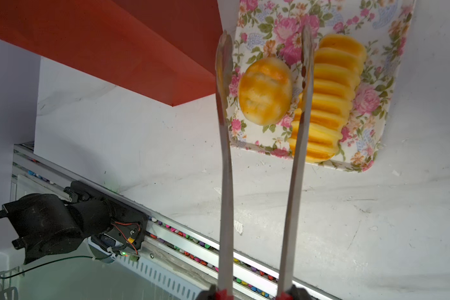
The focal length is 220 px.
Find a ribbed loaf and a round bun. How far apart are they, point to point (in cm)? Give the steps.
Ribbed loaf: at (330, 96), depth ≈ 25.2 cm
Round bun: at (265, 89), depth ≈ 27.0 cm
Offset across the image ≈ 7.6 cm
Depth offset = 27.0 - 25.2 = 1.8 cm
Distance = √(offset across the image² + depth offset²) = √(7.6² + 1.8²) = 7.8 cm
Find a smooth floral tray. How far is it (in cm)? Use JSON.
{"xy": [394, 39], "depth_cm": 26.3}
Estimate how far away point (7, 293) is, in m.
0.568
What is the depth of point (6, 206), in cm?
29.5
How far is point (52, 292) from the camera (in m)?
0.528
